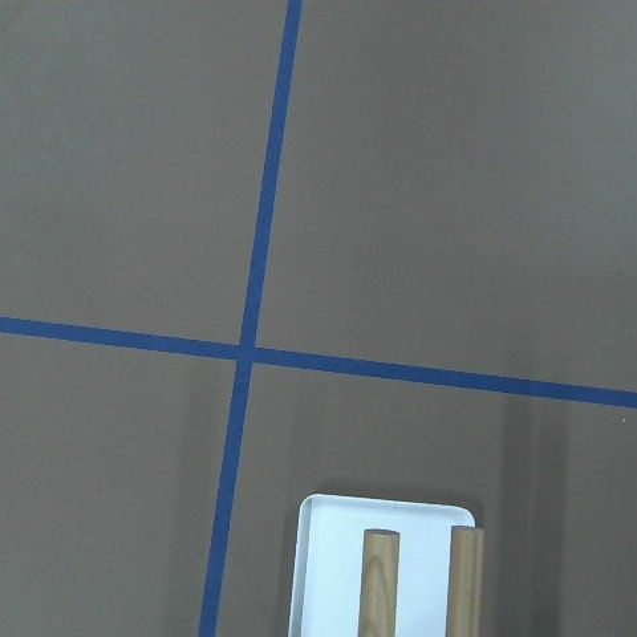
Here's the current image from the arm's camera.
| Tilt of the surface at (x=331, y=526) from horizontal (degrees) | 1° |
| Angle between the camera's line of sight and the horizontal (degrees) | 80° |
